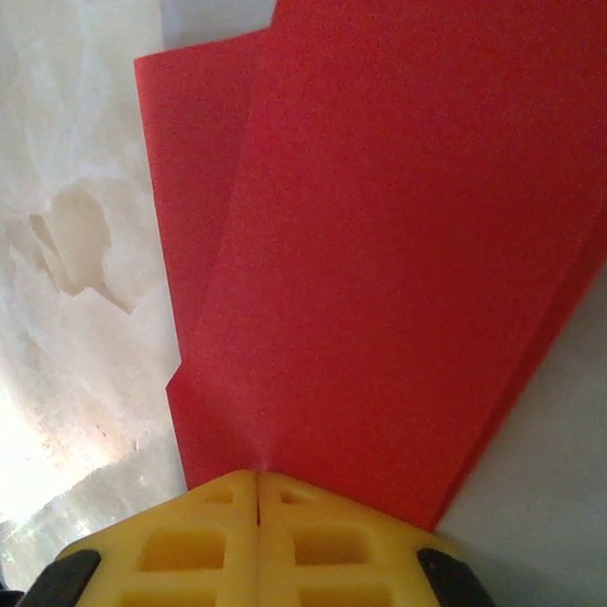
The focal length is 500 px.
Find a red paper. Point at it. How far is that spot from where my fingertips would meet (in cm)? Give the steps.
Where the fingertips would meet: pixel (257, 496), depth ≈ 9.3 cm
Red paper: pixel (447, 167), depth ≈ 4.9 cm
Ahead = object depth − fingertip depth = 4.9 − 9.3 = -4.4 cm
Right of the fingertips ≈ 1.8 cm
Down from the fingertips ≈ -4.9 cm
Straight-line distance = √(ahead² + right² + down²) = √((-4.4)² + 1.8² + (-4.9)²) = 6.8 cm
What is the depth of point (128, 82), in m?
0.09
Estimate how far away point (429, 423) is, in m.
0.06
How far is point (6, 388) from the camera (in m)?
0.20
